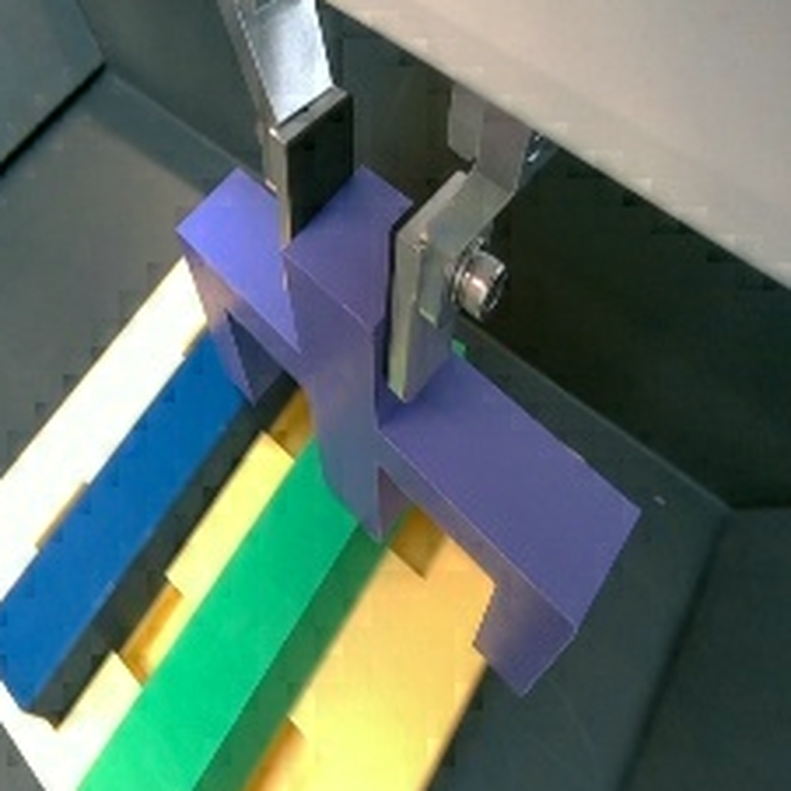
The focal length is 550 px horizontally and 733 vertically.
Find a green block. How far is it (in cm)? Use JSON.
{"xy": [162, 789], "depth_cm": 19.1}
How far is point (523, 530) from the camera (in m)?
0.143
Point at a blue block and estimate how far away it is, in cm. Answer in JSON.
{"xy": [99, 575], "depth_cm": 22.8}
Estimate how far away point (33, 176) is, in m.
0.443
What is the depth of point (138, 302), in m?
0.384
